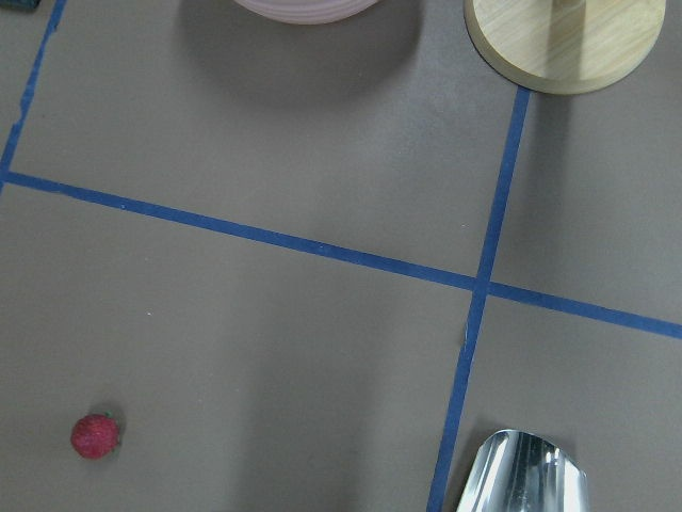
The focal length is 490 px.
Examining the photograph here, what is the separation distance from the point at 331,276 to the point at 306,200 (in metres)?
0.063

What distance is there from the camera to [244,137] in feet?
1.293

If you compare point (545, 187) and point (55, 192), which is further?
point (55, 192)

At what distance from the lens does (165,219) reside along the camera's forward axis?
390mm

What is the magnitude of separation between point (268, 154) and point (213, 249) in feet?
0.282

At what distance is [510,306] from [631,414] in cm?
10.8

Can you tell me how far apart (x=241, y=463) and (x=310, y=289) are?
0.136 meters

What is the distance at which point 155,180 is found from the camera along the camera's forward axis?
0.395m

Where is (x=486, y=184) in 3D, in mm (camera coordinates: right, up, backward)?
(109, 53, -372)

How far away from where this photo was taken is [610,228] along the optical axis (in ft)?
1.181

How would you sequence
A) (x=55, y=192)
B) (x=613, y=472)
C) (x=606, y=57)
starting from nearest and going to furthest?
(x=613, y=472), (x=606, y=57), (x=55, y=192)

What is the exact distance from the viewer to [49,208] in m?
0.400

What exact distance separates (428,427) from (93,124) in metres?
0.358

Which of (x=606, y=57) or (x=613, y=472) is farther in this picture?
(x=606, y=57)

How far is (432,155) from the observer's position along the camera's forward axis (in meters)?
0.379

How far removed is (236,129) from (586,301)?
0.296 metres

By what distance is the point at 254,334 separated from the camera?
0.371 m

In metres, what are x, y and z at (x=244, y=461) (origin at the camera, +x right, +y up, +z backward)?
(-0.071, -0.151, -0.359)

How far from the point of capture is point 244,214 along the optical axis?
1.263 feet

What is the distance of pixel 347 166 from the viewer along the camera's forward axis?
383 millimetres

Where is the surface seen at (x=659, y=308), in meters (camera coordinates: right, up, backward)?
(0.225, -0.039, -0.349)

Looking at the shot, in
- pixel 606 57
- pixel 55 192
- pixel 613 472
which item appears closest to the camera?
pixel 613 472
